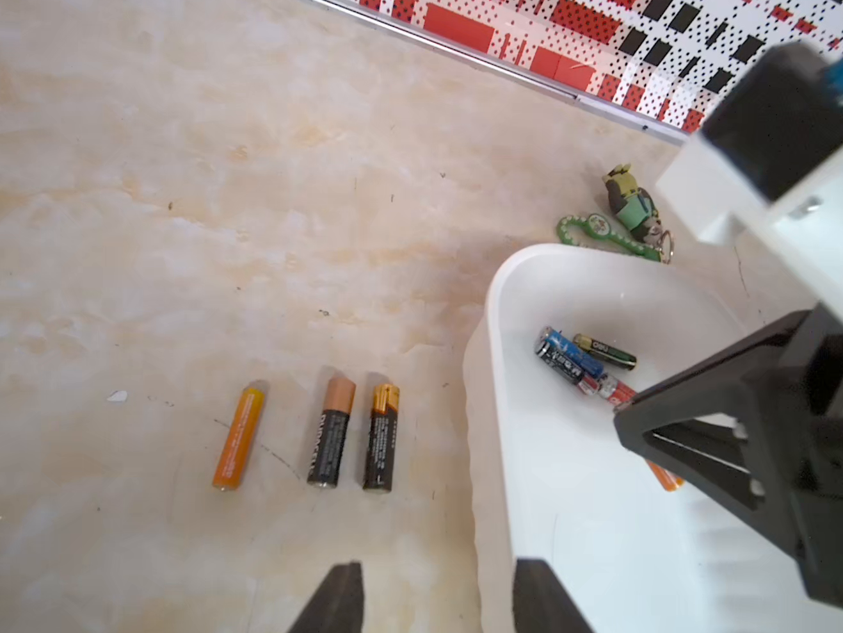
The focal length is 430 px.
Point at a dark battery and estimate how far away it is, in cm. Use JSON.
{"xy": [381, 452], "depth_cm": 20.7}
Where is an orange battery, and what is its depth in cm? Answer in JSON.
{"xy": [227, 478], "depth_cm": 18.6}
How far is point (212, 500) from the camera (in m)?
0.190
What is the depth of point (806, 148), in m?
0.115
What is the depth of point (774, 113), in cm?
11.9
